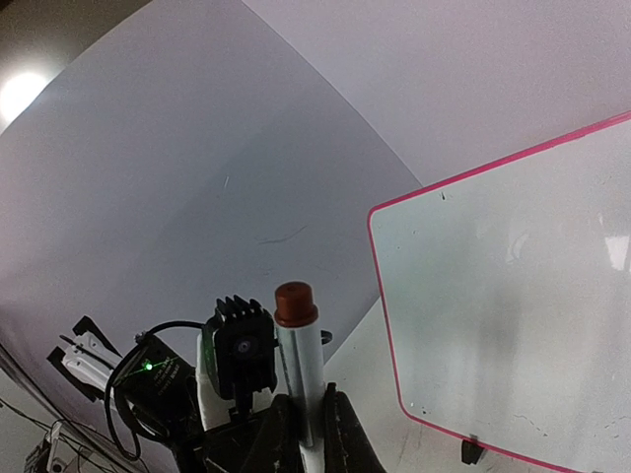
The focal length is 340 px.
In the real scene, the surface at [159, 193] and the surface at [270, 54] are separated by 44.4 centimetres, point to point.
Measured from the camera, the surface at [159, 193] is 69.0 centimetres away.
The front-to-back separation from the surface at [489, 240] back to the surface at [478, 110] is 29.0 centimetres.
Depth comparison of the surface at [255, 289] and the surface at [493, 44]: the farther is the surface at [255, 289].
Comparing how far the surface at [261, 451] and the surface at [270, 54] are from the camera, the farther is the surface at [270, 54].
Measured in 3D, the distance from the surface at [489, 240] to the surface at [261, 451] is 28.1 centimetres.
